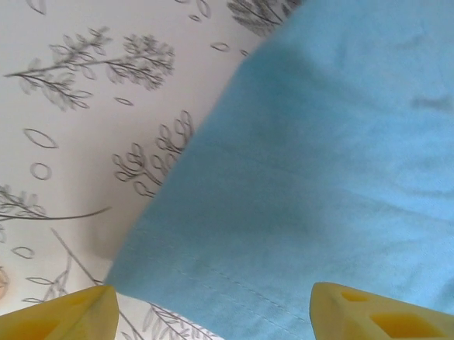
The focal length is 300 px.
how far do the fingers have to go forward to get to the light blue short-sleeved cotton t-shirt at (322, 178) I'd say 36 millimetres.
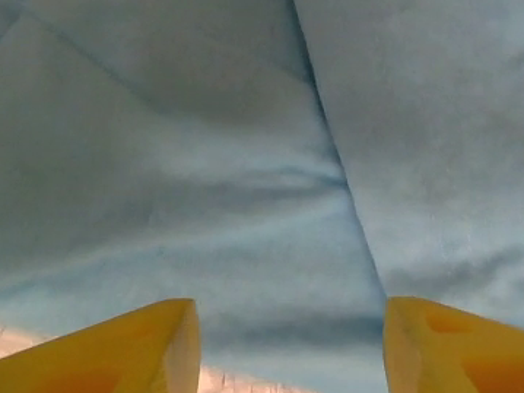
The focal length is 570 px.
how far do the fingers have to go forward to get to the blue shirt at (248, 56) I'd say 51 millimetres.
